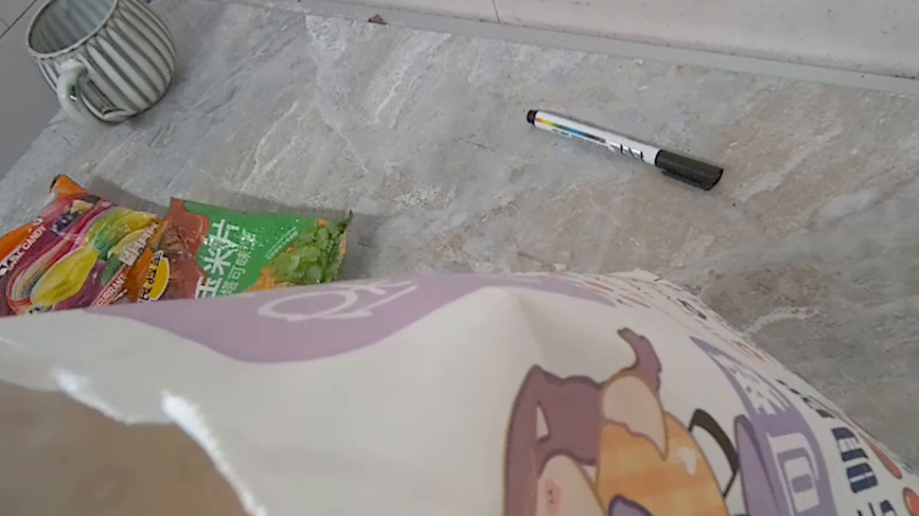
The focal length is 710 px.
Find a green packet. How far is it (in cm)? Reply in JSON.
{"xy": [219, 252], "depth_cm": 46.9}
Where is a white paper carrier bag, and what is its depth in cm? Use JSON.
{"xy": [530, 473], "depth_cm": 10.9}
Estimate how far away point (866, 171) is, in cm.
42.2
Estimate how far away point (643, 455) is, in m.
0.133
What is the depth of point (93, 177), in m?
0.592
